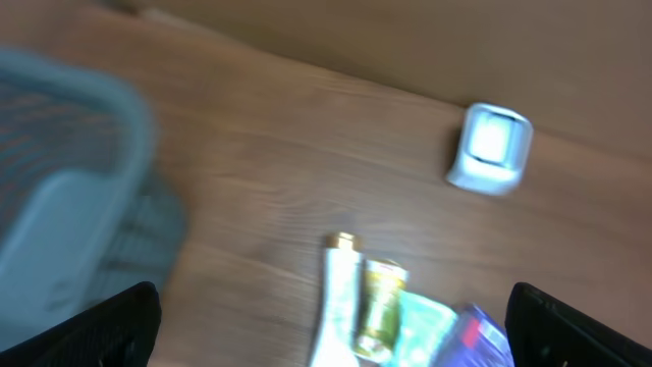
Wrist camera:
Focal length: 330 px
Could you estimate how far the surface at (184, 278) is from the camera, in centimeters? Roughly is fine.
It's roughly 50 cm from the lens.
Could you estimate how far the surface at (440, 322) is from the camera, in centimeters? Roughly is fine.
It's roughly 48 cm from the lens.
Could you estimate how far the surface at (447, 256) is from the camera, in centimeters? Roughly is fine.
It's roughly 54 cm from the lens.
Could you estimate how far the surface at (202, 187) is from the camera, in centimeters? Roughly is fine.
It's roughly 54 cm from the lens.
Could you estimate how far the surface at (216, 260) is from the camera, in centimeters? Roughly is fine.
It's roughly 51 cm from the lens.
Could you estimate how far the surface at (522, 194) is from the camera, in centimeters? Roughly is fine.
It's roughly 59 cm from the lens.
